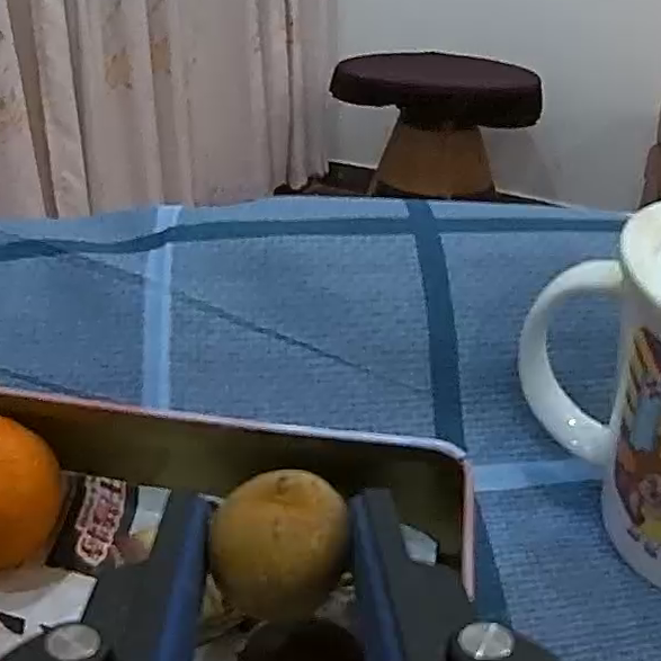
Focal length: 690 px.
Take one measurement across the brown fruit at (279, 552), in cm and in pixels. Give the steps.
Actual size ~ 2.7 cm
Edge pixels: (279, 470), (279, 621)
Size in pixels = 621 - 470 = 151 px
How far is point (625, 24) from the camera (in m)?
1.860
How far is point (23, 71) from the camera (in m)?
1.322
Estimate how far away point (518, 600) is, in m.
0.184
